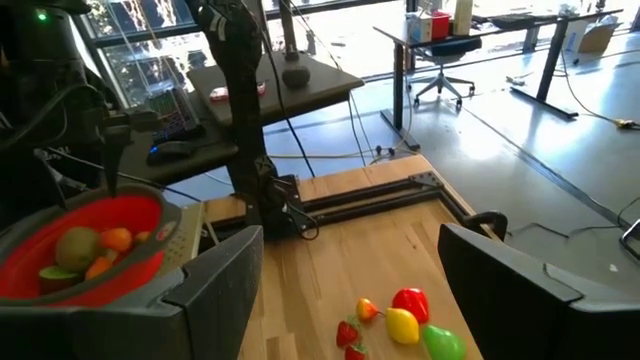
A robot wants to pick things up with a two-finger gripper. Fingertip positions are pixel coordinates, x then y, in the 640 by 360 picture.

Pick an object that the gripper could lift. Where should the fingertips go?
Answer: [[367, 334], [368, 296]]

